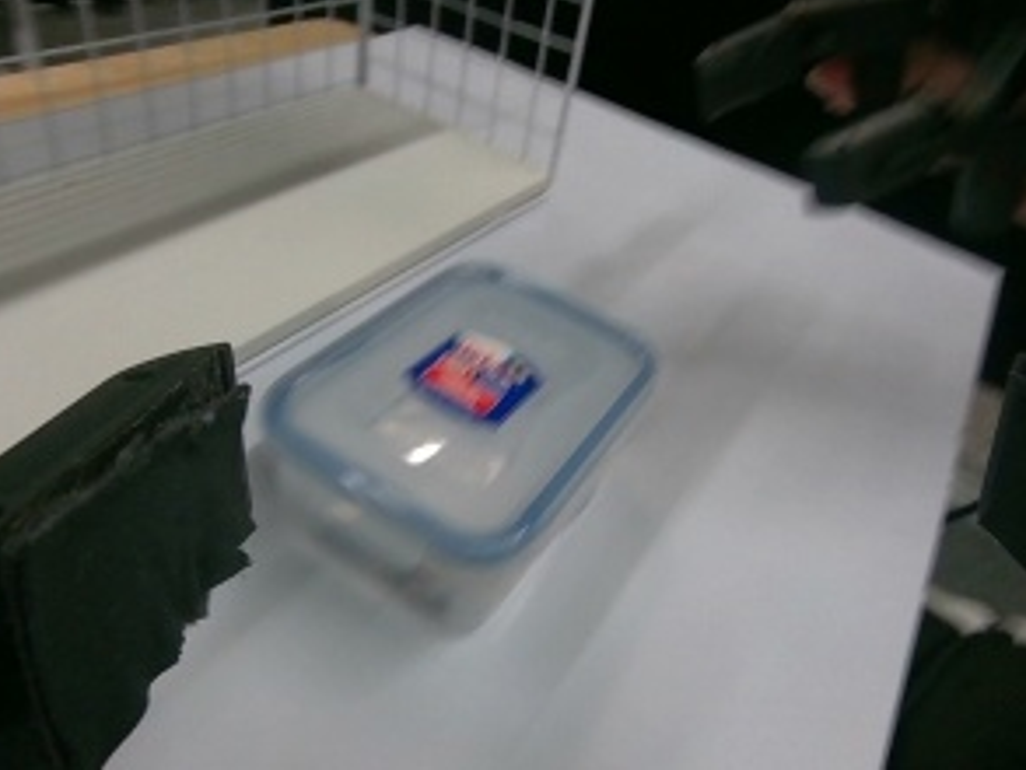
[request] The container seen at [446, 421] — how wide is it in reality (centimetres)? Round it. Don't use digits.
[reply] Twelve centimetres.
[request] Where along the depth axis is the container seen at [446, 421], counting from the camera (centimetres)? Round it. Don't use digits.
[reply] Twenty-three centimetres.
